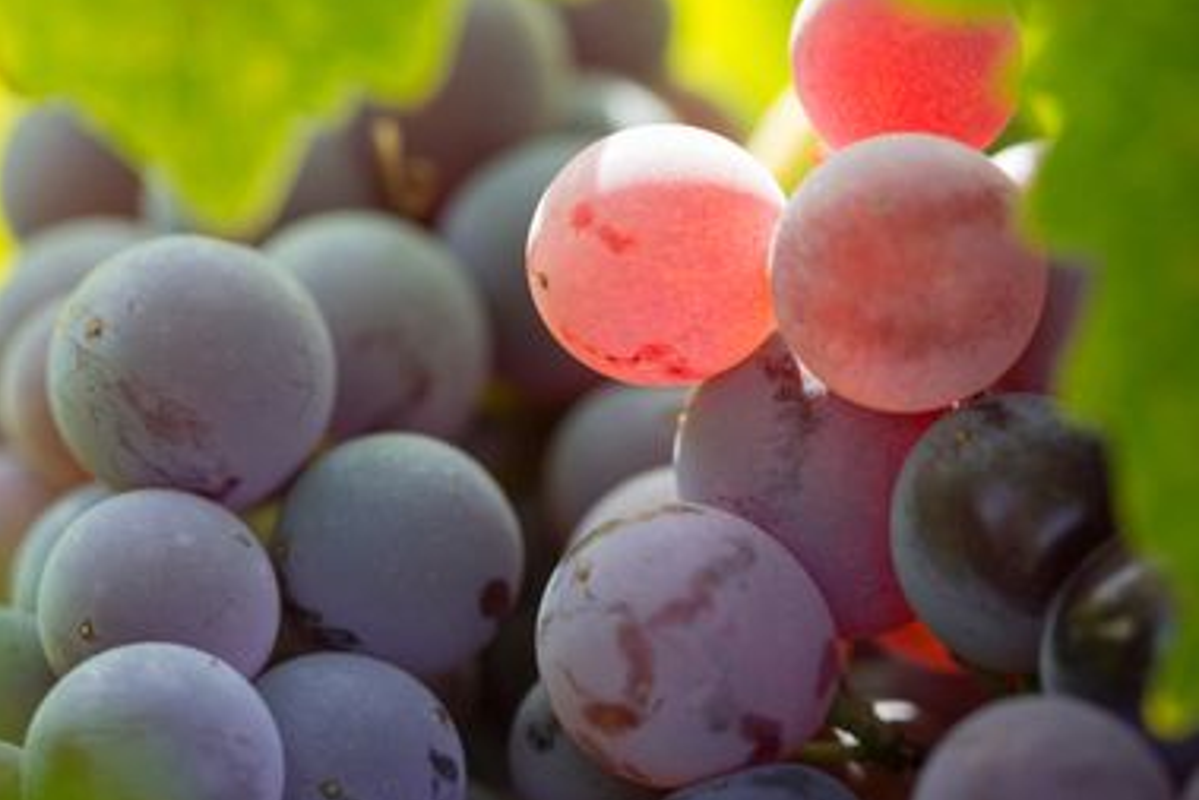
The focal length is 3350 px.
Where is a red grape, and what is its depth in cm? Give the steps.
Pixel: (896, 55)
Edge pixels: (795, 11), (1013, 105)
Apparent span = sqrt((1013 - 795)^2 + (105 - 11)^2) = 237 px
Actual span: about 1.2 cm
Distance from the camera = focal length * actual span / apparent span = 3350 * 1.2 / 237 = 17.0 cm
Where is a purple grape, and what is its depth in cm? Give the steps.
Pixel: (684, 646)
Edge pixels: (542, 618), (836, 675)
Apparent span = sqrt((836 - 542)^2 + (675 - 618)^2) = 299 px
Actual span: about 1.5 cm
Distance from the camera = focal length * actual span / apparent span = 3350 * 1.5 / 299 = 16.8 cm
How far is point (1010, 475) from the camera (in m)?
0.159
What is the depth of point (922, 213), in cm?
16.0
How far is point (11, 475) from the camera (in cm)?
20.9
